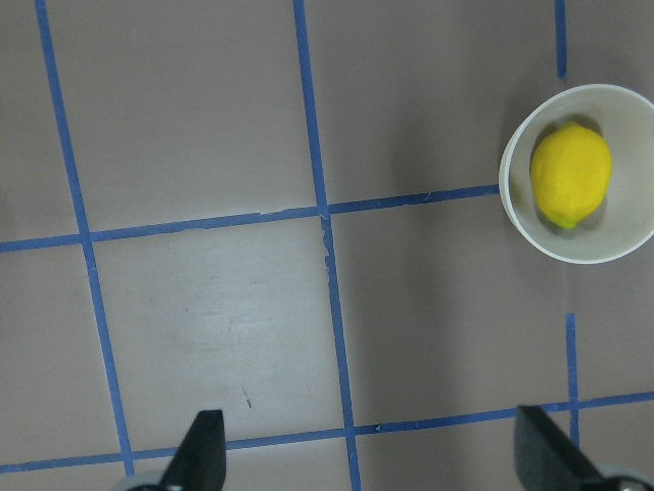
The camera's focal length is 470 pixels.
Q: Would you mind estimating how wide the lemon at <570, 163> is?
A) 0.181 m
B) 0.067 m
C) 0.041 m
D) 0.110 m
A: B)
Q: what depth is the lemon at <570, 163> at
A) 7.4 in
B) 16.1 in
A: B)
